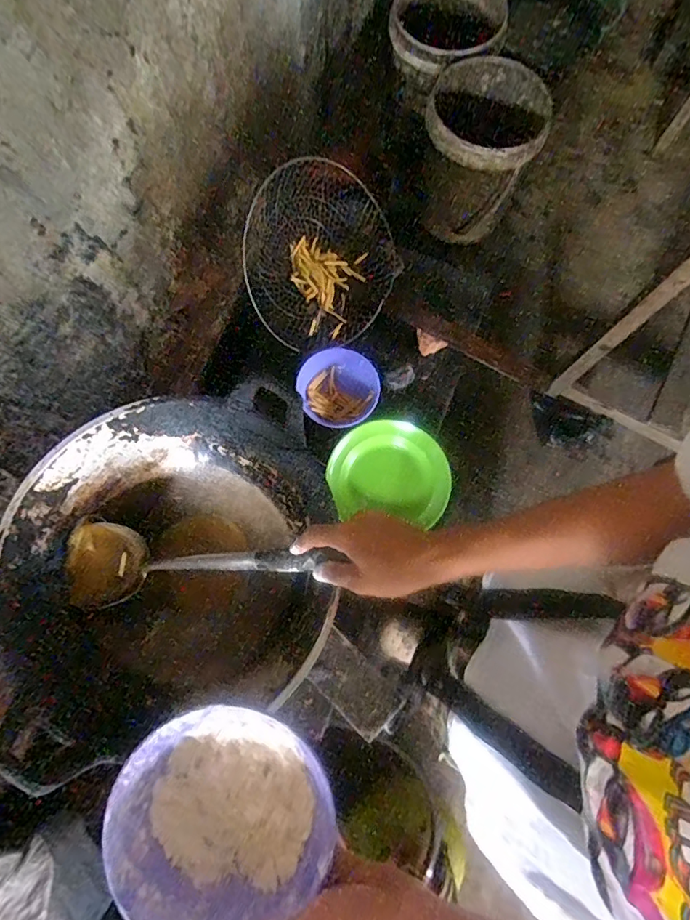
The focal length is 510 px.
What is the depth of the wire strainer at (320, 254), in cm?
95.3
